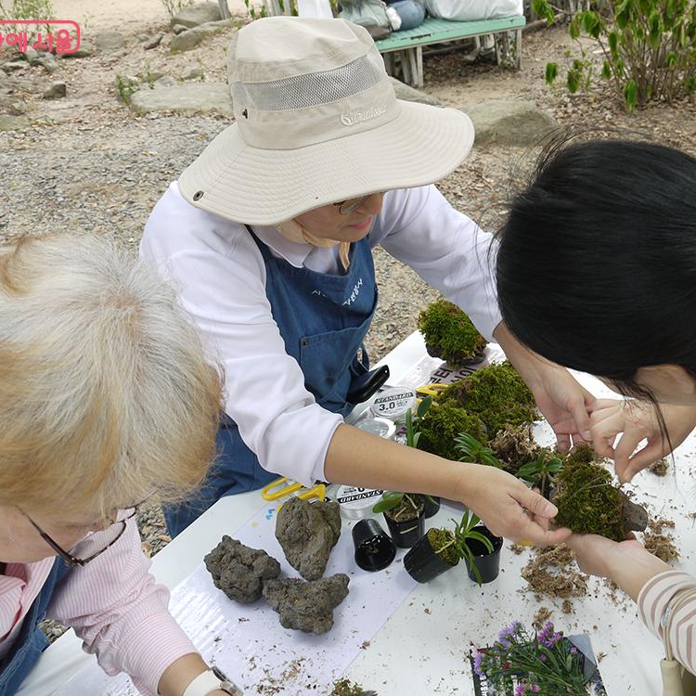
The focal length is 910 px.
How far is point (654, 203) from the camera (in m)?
0.79
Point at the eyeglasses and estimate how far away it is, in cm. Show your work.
Pixel: (109, 529)
Endpoints: (47, 545), (126, 528)
Apparent span = sqrt((126 - 47)**2 + (545 - 528)**2) = 81 px
True span ~ 8.6 cm
Distance from the camera = focal length * true span / apparent span = 910 * 8.6 / 81 = 96.6 cm
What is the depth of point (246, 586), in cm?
110.5
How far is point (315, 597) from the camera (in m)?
1.07
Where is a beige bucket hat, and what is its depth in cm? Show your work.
Pixel: (316, 126)
Endpoints: (179, 177), (461, 112)
Apparent span = sqrt((461 - 179)**2 + (177 - 112)**2) = 289 px
True span ~ 33.4 cm
Distance from the camera = focal length * true span / apparent span = 910 * 33.4 / 289 = 105.2 cm
